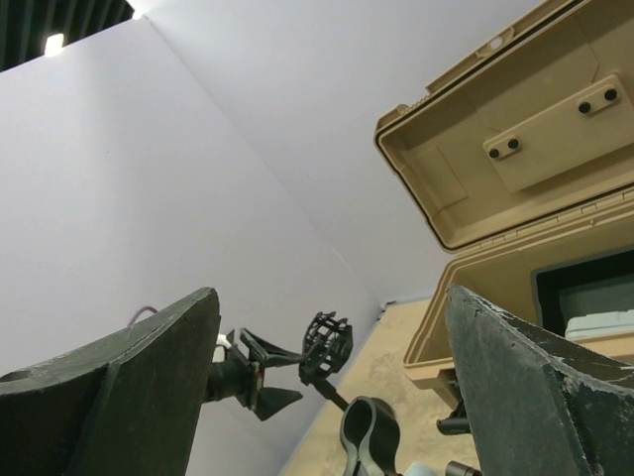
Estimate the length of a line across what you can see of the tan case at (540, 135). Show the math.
True size ~ 29.9 cm
Edge pixels: (483, 46), (615, 249)
Size in the image = sqrt((615 - 483)**2 + (249 - 46)**2) = 242 px
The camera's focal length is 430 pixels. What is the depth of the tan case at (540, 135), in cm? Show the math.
Depth = focal length * true size / size in the image = 430 * 29.9 / 242 = 53.1 cm
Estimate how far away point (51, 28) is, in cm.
297.3
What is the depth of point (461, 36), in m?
0.652
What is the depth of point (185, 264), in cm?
90.6
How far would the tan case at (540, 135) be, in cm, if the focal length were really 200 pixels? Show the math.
Depth = focal length * true size / size in the image = 200 * 29.9 / 242 = 24.7 cm
